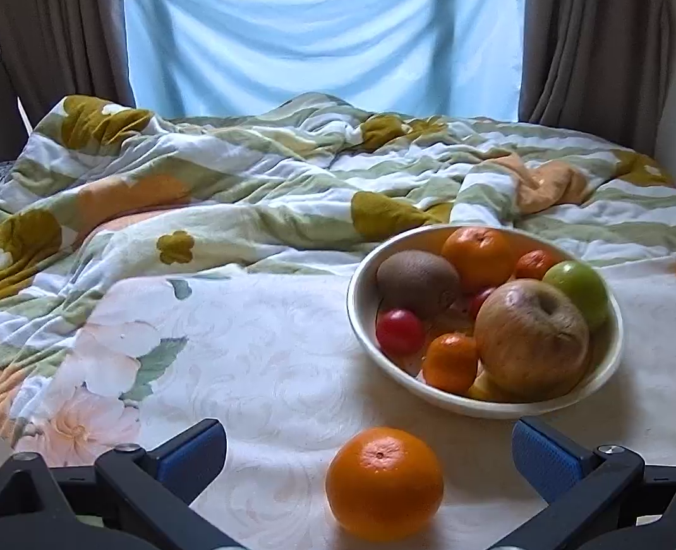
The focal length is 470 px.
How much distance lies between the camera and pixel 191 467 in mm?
115

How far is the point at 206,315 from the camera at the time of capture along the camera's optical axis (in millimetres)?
363

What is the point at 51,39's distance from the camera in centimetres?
113.6

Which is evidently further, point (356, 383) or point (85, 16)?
point (85, 16)

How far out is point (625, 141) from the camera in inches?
50.23

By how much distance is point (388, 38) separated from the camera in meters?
1.355

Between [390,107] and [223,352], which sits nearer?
[223,352]

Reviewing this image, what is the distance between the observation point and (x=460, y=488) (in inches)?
9.13

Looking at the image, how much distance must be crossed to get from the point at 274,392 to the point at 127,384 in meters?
0.111

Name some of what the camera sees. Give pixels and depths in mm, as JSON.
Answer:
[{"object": "white bowl", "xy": [362, 279], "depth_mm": 334}, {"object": "kiwi", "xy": [416, 279], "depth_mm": 318}, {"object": "rumpled flowered quilt", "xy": [148, 204], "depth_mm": 856}, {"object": "loose orange", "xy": [384, 483], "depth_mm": 196}, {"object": "brown apple", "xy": [532, 339], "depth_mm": 237}]

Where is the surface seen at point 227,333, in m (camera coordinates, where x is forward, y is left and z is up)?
(0.345, 0.083, -0.043)

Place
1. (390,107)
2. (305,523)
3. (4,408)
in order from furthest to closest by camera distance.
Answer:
(390,107) → (4,408) → (305,523)

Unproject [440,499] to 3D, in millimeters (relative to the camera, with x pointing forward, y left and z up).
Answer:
(206, -49, -108)

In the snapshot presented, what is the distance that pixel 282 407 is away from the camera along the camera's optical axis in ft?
0.939

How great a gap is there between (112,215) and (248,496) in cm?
75.6

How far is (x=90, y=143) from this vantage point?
94.7cm

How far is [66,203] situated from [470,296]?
0.825 metres

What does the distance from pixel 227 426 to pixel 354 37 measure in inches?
54.18
